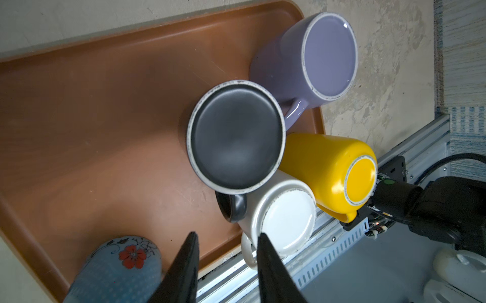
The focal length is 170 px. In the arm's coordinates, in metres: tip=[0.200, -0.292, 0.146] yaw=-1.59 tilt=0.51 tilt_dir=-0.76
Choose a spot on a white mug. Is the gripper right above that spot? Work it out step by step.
White mug: pixel (289, 220)
Going straight down, the gripper lands at: (195, 179)
Error right in the picture ≈ 0.081 m
Error up in the picture ≈ -0.027 m
Picture right, in the arm's axes = (cos(yaw), sin(yaw)) = (cos(-1.59), sin(-1.59)) = (-0.019, -1.000)
Picture up, in the arm's axes = (-sin(yaw), cos(yaw)) = (1.000, -0.019)
Move = error right · picture right + error up · picture up = 0.081 · (-0.019, -1.000) + (-0.027) · (1.000, -0.019) = (-0.029, -0.080) m
New position = tip + move = (0.200, -0.292) + (-0.029, -0.080) = (0.171, -0.372) m
Distance to move = √((-0.029)² + (-0.080)²) = 0.085 m
Lined up (within 0.02 m)? 0.085 ≥ 0.02, so no
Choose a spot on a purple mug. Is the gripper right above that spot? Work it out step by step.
Purple mug: pixel (328, 55)
Going straight down, the gripper lands at: (195, 179)
Error right in the picture ≈ 0.112 m
Error up in the picture ≈ 0.123 m
Picture right, in the arm's axes = (cos(yaw), sin(yaw)) = (cos(-1.59), sin(-1.59)) = (-0.019, -1.000)
Picture up, in the arm's axes = (-sin(yaw), cos(yaw)) = (1.000, -0.019)
Move = error right · picture right + error up · picture up = 0.112 · (-0.019, -1.000) + 0.123 · (1.000, -0.019) = (0.121, -0.114) m
New position = tip + move = (0.200, -0.292) + (0.121, -0.114) = (0.321, -0.406) m
Distance to move = √(0.121² + (-0.114)²) = 0.166 m
Lined up (within 0.02 m)? 0.166 ≥ 0.02, so no
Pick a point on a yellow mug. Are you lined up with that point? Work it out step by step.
Yellow mug: pixel (328, 168)
Going straight down, the gripper lands at: (195, 179)
Error right in the picture ≈ 0.122 m
Error up in the picture ≈ 0.021 m
Picture right, in the arm's axes = (cos(yaw), sin(yaw)) = (cos(-1.59), sin(-1.59)) = (-0.019, -1.000)
Picture up, in the arm's axes = (-sin(yaw), cos(yaw)) = (1.000, -0.019)
Move = error right · picture right + error up · picture up = 0.122 · (-0.019, -1.000) + 0.021 · (1.000, -0.019) = (0.019, -0.122) m
New position = tip + move = (0.200, -0.292) + (0.019, -0.122) = (0.219, -0.414) m
Distance to move = √(0.019² + (-0.122)²) = 0.123 m
Lined up (within 0.02 m)? 0.123 ≥ 0.02, so no
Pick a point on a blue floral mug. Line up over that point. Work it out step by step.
Blue floral mug: pixel (118, 268)
Going straight down, the gripper lands at: (195, 179)
Error right in the picture ≈ -0.077 m
Error up in the picture ≈ -0.059 m
Picture right, in the arm's axes = (cos(yaw), sin(yaw)) = (cos(-1.59), sin(-1.59)) = (-0.019, -1.000)
Picture up, in the arm's axes = (-sin(yaw), cos(yaw)) = (1.000, -0.019)
Move = error right · picture right + error up · picture up = -0.077 · (-0.019, -1.000) + (-0.059) · (1.000, -0.019) = (-0.058, 0.078) m
New position = tip + move = (0.200, -0.292) + (-0.058, 0.078) = (0.142, -0.214) m
Distance to move = √((-0.058)² + 0.078²) = 0.097 m
Lined up to begin with (within 0.02 m)? 0.097 ≥ 0.02, so no
